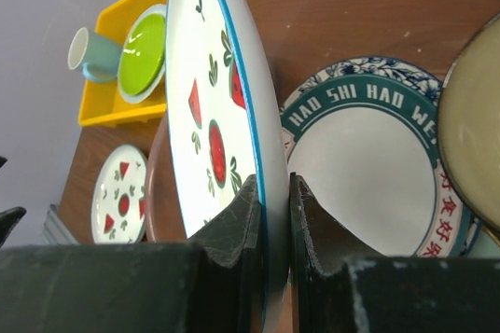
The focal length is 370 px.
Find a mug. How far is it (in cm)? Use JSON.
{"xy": [93, 55], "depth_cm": 66.6}
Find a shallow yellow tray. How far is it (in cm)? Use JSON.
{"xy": [96, 99], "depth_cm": 74.6}
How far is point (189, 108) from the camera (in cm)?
26.5
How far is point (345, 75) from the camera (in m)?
0.332
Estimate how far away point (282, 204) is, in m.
0.112
